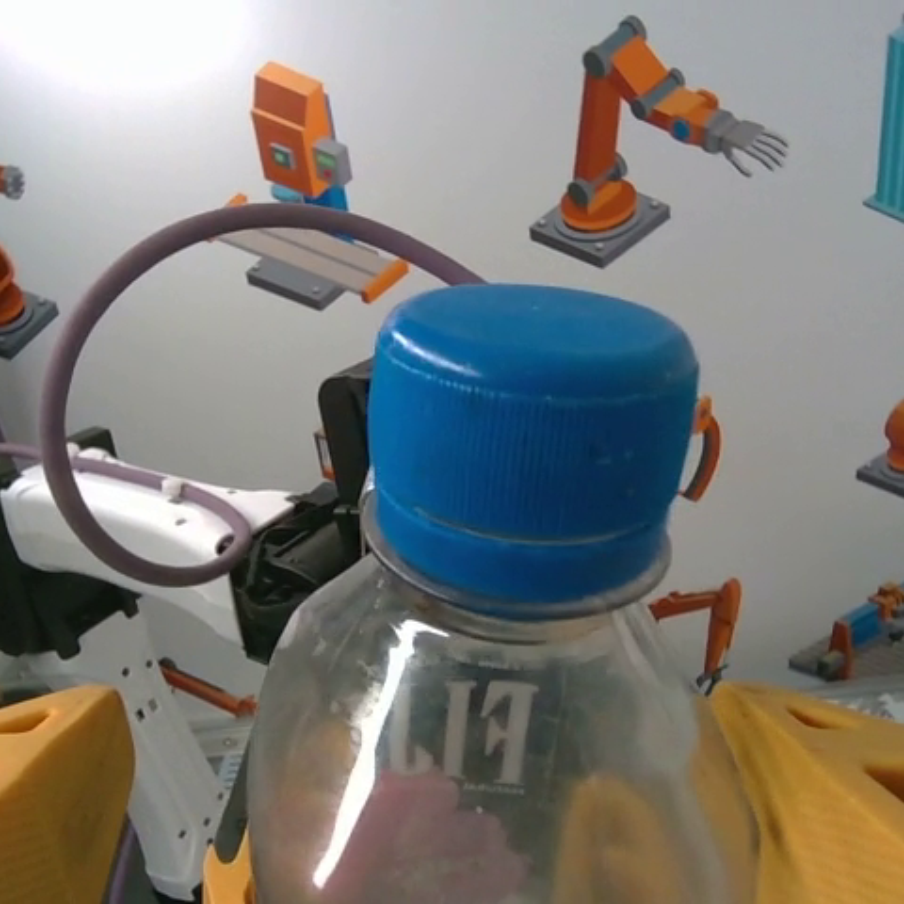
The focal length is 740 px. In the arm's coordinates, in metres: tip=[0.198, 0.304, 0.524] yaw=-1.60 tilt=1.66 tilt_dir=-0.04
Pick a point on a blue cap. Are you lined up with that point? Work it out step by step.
Blue cap: pixel (533, 443)
Where the gripper would land if lowered straight down: (417, 720)
Offset right in the image: about 0.016 m
Offset up in the image: about -0.006 m (as if seen from straight overhead; perspective puts the point's pixel above the landing spot)
Image right, in the arm's axes = (cos(yaw), sin(yaw)) = (cos(-1.60), sin(-1.60)) = (-0.029, -1.000)
Image up, in the arm's axes = (-sin(yaw), cos(yaw)) = (1.000, -0.029)
Move = offset right * image right + offset up * image up = 0.016 * (-0.029, -1.000) + (-0.006) * (1.000, -0.029) = (-0.006, -0.016) m
Target = tip + move = (0.198, 0.304) + (-0.006, -0.016) = (0.192, 0.288) m
Length of the move = sqrt((-0.006)^2 + (-0.016)^2) = 0.017 m
Lined up (within 0.02 m)? 0.017 < 0.02, so yes
